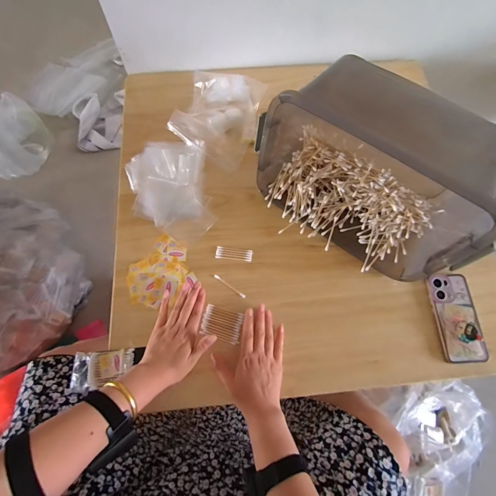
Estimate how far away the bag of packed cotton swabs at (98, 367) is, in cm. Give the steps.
Opposite edges: (72, 369), (134, 364)
True size ~ 11.0 cm
Size in the image = sqrt((134 - 72)**2 + (369 - 364)**2) = 62 px
Focal length ~ 290 px
Depth = focal length * true size / size in the image = 290 * 11.0 / 62 = 51.5 cm
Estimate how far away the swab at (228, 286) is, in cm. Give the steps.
Opposite edges: (213, 274), (245, 298)
True size ~ 7.7 cm
Size in the image = sqrt((245 - 213)**2 + (298 - 274)**2) = 40 px
Depth = focal length * true size / size in the image = 290 * 7.7 / 40 = 55.8 cm
